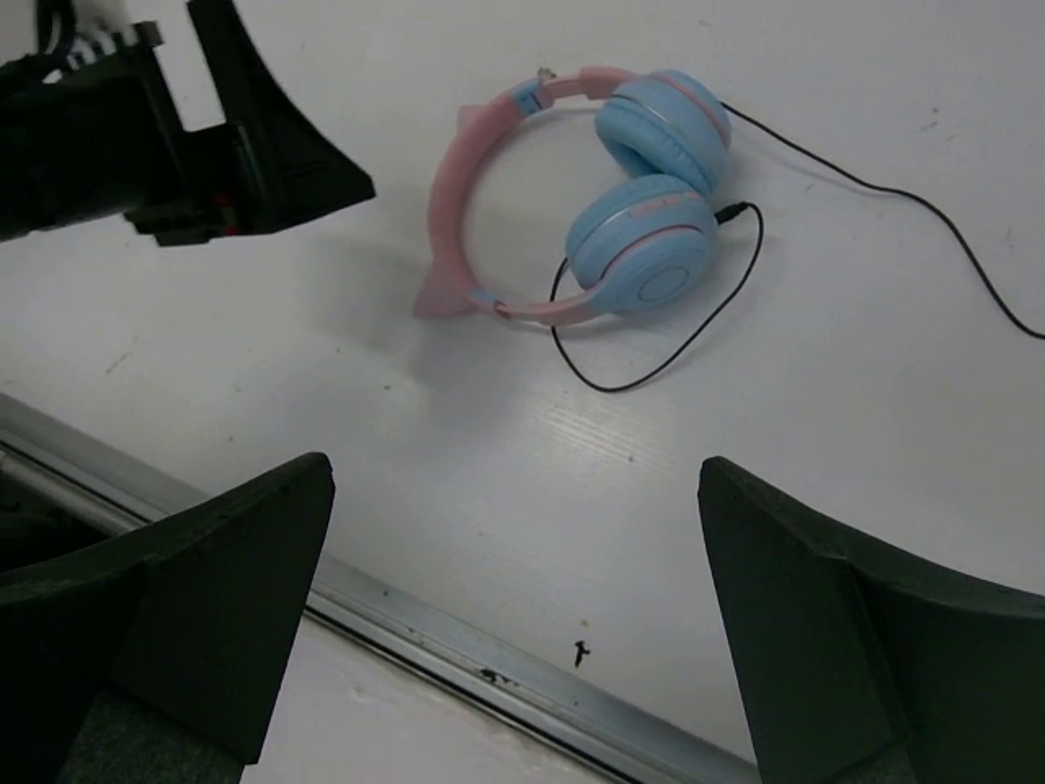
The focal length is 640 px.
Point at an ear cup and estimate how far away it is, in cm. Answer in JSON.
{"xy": [650, 126], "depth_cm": 37.0}
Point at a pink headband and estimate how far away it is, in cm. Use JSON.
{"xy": [451, 293], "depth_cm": 46.5}
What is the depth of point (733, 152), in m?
0.432
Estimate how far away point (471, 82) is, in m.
0.500
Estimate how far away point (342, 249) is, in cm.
49.9
